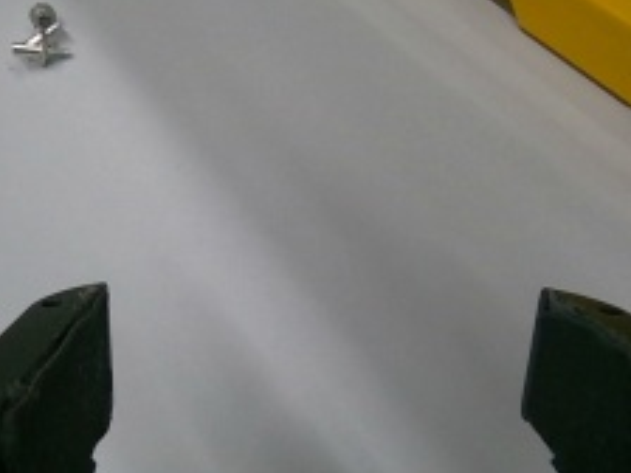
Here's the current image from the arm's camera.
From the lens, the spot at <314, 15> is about 23 cm away.
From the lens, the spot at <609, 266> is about 18 cm away.
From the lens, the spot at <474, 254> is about 18 cm away.
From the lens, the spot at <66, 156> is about 20 cm away.
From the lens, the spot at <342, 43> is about 22 cm away.
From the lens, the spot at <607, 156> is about 20 cm away.
